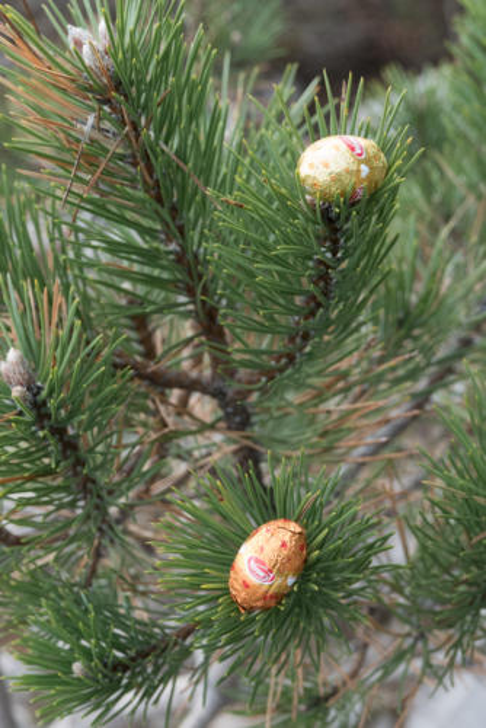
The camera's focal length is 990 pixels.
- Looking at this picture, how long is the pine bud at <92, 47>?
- ~0.02 m
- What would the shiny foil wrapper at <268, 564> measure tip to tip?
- ~0.04 m
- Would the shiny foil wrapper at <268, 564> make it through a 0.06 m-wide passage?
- yep
